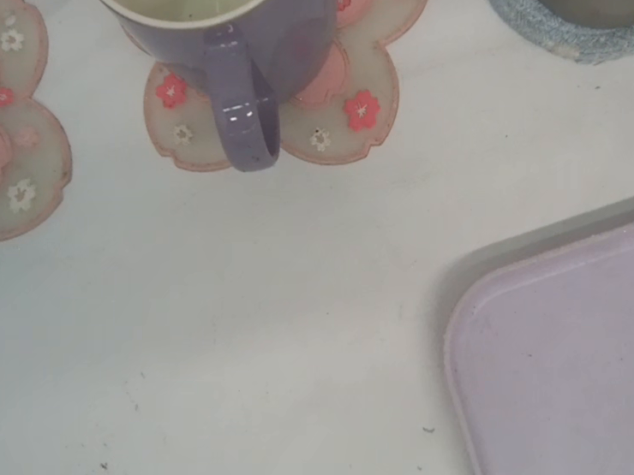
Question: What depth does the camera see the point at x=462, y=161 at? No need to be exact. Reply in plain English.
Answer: Its depth is about 25 centimetres.

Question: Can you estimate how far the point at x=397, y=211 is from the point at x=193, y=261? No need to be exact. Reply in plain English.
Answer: Looks like 9 centimetres.

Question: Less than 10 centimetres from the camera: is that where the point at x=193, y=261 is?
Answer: nope

